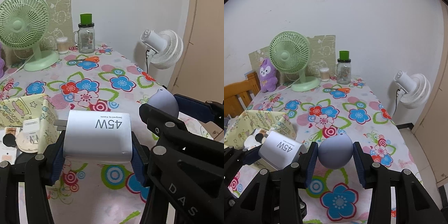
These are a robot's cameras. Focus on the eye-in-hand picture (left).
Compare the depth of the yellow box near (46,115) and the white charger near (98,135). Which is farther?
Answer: The yellow box.
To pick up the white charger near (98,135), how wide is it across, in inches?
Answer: Approximately 2.2in.
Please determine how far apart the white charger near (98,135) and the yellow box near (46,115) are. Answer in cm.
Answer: Approximately 12.4cm.
